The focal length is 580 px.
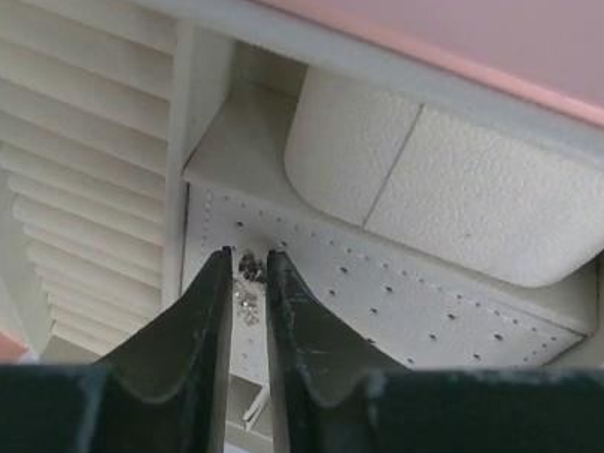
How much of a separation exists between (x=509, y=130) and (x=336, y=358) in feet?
0.14

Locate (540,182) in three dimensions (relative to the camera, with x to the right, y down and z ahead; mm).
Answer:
(41, -8, 104)

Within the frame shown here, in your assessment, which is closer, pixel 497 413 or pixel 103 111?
pixel 497 413

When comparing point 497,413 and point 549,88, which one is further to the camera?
point 549,88

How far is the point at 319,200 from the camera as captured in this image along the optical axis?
0.425ft

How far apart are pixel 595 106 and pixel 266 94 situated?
0.08 meters

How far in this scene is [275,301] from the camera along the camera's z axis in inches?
4.35

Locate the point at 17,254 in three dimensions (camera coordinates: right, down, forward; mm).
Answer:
(-105, 10, 207)

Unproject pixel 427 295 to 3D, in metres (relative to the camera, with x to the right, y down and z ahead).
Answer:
(0.030, 0.016, 0.143)

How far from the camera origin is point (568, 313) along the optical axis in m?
0.13

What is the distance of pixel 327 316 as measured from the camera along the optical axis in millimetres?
102

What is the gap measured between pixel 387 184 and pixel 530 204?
2.6cm

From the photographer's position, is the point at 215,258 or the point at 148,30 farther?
the point at 215,258

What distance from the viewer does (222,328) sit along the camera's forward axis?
11.3cm

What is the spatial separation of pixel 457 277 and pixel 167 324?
0.07m

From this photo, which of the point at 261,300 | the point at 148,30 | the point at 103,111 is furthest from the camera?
the point at 261,300

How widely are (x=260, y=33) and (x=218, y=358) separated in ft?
0.18

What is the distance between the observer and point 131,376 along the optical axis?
74 mm

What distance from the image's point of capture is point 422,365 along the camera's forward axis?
17.0 centimetres

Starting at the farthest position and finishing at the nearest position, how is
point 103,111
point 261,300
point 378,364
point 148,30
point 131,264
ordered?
point 131,264 → point 261,300 → point 103,111 → point 148,30 → point 378,364

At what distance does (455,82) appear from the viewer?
0.293 feet

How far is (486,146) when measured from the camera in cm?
10.1

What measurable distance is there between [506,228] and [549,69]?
0.04 meters
